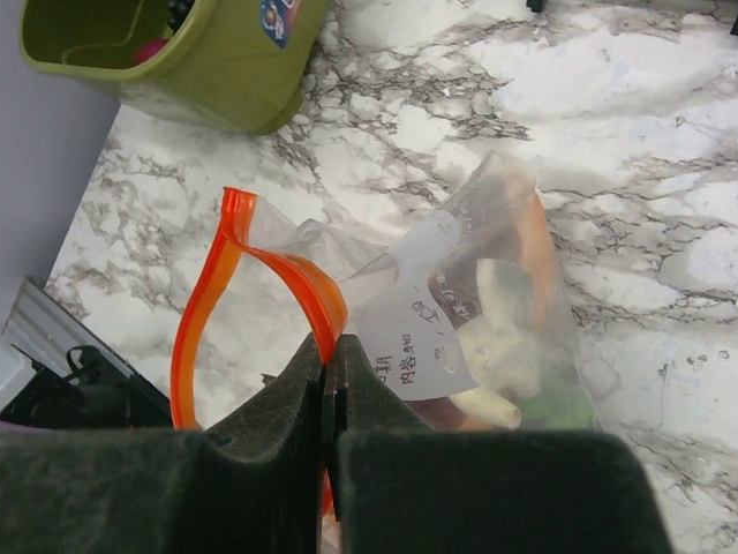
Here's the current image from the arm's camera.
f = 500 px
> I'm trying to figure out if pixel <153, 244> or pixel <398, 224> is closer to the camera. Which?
Pixel <398, 224>.
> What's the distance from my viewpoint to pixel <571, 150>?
15.5 inches.
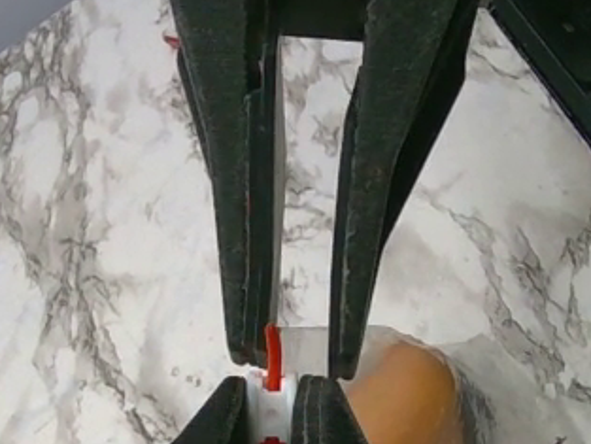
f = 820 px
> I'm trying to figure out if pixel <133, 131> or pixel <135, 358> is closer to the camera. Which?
Pixel <135, 358>.
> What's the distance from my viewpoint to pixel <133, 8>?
26.4 inches.
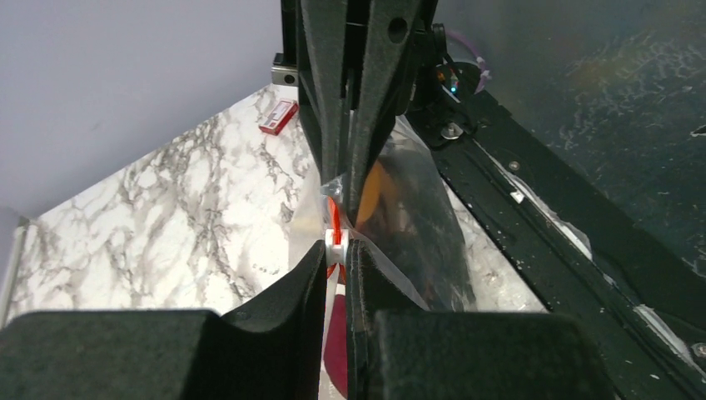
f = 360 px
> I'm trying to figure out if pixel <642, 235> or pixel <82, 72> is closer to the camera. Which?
Pixel <642, 235>.
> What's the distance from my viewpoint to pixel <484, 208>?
16.7 inches.
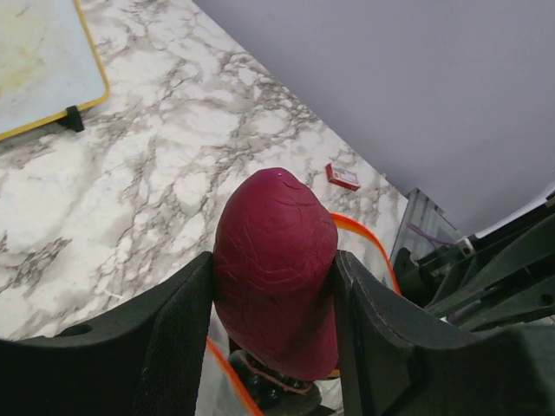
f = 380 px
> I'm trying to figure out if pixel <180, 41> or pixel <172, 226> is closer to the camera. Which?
Pixel <172, 226>.
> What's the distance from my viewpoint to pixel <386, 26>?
27.5 inches.
